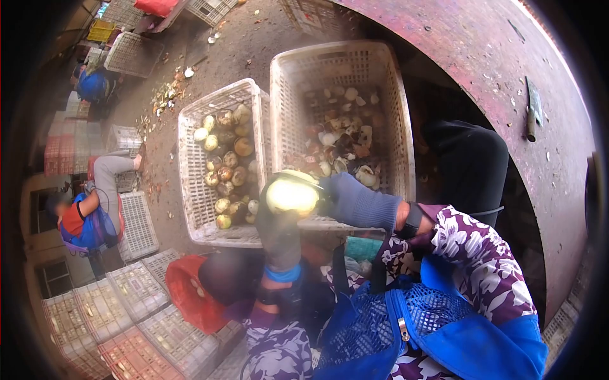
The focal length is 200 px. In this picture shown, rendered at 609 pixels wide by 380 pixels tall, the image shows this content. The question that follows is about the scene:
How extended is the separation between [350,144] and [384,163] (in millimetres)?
147

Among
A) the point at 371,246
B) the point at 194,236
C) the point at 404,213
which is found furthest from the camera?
the point at 194,236

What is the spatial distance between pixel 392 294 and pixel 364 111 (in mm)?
642

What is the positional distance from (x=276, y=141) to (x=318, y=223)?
9.45 inches

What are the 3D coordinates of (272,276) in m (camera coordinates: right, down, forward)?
(-0.049, 0.123, 0.299)

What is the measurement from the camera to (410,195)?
414mm

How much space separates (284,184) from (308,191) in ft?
0.120

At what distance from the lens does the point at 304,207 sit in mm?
266

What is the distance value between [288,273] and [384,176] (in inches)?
21.13

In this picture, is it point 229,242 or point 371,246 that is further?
point 229,242

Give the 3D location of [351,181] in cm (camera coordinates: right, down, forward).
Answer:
(7.0, -2.8, 28.1)

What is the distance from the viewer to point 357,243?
459 mm

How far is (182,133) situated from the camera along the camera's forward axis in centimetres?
60.1

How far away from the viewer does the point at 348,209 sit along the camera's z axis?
273mm

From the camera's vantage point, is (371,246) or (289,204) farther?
(371,246)

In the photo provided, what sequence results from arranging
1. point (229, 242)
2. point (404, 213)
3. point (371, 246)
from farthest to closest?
point (229, 242)
point (371, 246)
point (404, 213)

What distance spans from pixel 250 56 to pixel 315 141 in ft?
1.957

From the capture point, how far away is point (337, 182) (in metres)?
0.278

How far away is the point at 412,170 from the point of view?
403 millimetres

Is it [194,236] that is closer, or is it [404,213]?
[404,213]

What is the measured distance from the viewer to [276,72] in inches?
18.81

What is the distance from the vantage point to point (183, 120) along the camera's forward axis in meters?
0.597

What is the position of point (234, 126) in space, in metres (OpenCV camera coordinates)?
(-0.264, -0.281, 0.677)
